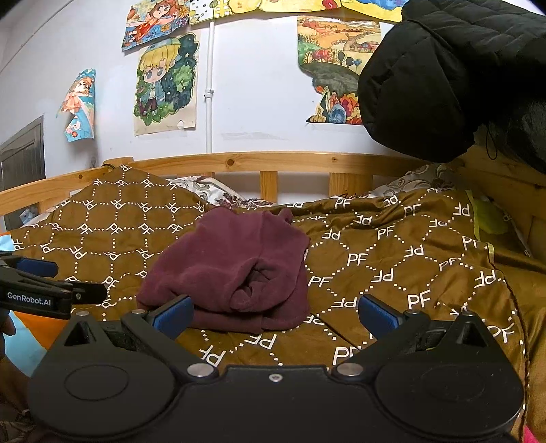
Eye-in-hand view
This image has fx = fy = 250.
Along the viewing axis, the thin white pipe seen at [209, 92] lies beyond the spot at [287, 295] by 15.7 inches.
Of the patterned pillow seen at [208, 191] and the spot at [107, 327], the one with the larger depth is the patterned pillow seen at [208, 191].
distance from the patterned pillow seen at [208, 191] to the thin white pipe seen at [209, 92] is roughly 13.0 inches
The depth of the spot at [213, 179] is 28.3 inches.
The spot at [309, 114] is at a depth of 27.0 inches.
